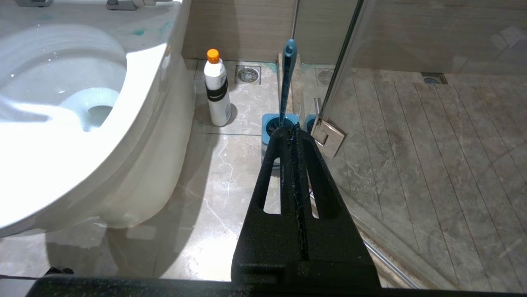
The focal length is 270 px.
The true width of the cleaner is 2 inches.
The camera sees the cleaner at a depth of 28 inches.
